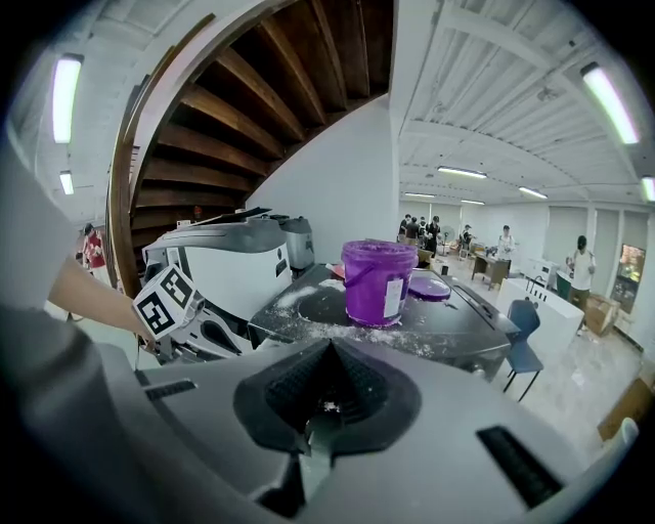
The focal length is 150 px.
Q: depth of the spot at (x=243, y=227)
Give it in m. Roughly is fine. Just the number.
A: 0.53
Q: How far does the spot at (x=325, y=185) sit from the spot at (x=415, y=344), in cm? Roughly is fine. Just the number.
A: 163
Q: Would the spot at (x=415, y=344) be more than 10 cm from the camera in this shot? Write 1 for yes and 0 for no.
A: 1
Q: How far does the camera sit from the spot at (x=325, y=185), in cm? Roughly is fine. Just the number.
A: 154
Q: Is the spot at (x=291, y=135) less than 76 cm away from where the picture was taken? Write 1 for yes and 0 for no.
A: 0
